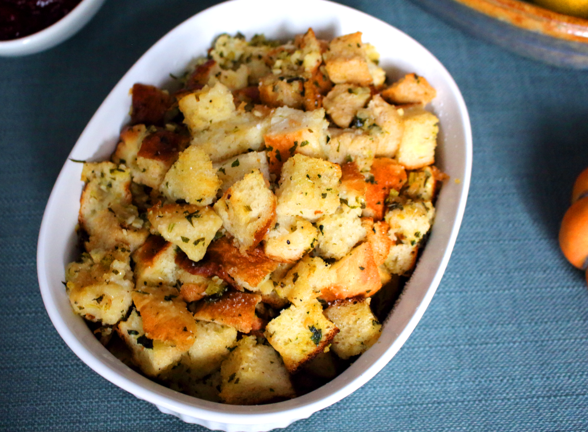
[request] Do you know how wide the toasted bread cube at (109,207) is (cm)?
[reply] 2.5 cm.
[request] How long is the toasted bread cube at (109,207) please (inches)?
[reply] 1.5 in.
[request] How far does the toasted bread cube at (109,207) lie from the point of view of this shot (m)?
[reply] 0.301 m.
